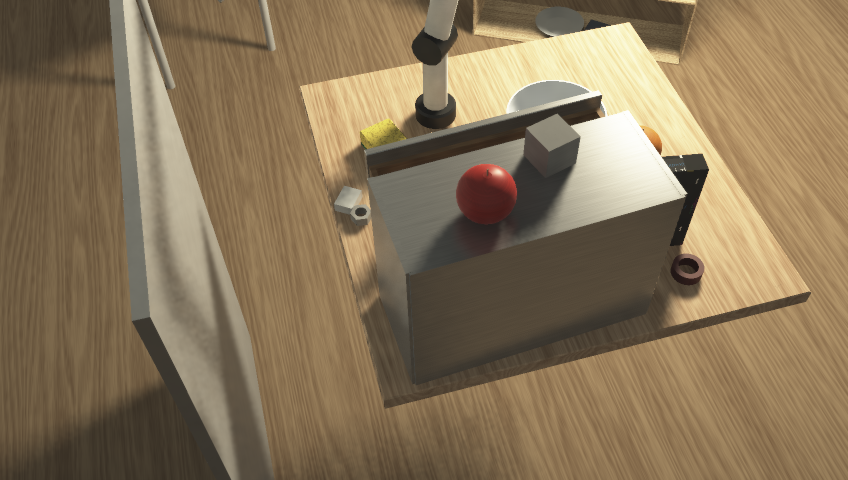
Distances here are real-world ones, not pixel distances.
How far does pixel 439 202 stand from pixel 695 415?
131.7 cm

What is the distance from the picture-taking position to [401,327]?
3.982 feet

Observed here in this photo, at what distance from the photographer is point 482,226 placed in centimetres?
109.1

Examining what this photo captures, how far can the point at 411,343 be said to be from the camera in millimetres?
1176

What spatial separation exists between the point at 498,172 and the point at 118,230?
180.3cm

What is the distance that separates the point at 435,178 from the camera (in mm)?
1143

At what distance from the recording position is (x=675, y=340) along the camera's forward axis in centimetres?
227.9

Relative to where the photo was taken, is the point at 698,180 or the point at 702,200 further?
the point at 702,200

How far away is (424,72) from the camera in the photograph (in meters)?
1.518

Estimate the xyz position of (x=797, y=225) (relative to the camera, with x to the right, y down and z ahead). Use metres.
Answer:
(1.101, -0.043, 2.513)

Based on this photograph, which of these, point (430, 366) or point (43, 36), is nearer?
point (430, 366)

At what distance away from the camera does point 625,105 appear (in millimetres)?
1625

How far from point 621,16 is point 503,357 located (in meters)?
2.181

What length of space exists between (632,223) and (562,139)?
144 millimetres

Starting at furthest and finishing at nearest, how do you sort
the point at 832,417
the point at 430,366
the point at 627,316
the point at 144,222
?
the point at 832,417
the point at 627,316
the point at 430,366
the point at 144,222

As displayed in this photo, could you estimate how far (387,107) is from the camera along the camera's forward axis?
1.635 metres

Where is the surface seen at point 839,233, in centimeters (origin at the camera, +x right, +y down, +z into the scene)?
(121.4, -1.9, 249.2)
